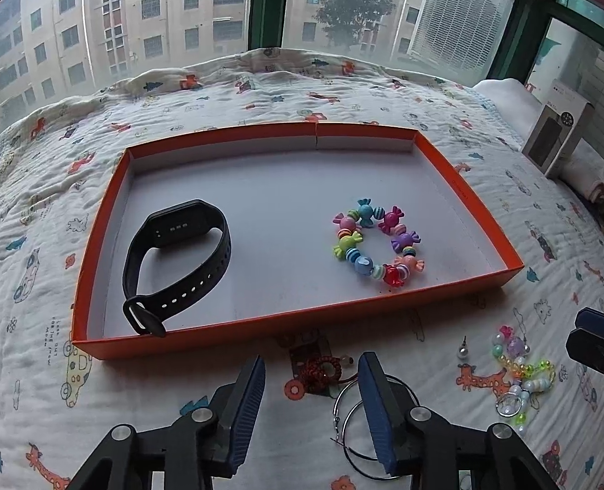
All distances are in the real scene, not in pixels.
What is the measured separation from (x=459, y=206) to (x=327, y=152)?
13.9cm

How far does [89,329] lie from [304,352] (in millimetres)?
130

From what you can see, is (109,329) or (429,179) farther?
(429,179)

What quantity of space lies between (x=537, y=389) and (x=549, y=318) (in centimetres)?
7.7

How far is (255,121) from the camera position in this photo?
0.306 metres

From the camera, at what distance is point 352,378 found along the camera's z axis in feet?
0.443

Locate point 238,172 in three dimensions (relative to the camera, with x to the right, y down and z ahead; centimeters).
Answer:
(-5.6, -6.5, 24.2)

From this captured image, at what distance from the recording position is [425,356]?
0.148 meters

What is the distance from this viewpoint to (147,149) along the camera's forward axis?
228 millimetres

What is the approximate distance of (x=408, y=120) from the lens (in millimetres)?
363

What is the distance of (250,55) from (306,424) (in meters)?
0.490

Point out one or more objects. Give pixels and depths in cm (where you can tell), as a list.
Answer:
- orange tray (201,326)
- watch (172,266): 17.5 cm

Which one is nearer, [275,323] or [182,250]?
[275,323]

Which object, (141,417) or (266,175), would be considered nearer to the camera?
(141,417)

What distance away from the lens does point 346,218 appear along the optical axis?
0.200 m

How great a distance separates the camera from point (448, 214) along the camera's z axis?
234 millimetres

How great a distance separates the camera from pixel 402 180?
0.846 ft

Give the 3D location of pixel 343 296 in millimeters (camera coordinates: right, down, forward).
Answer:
(25, 32, 171)
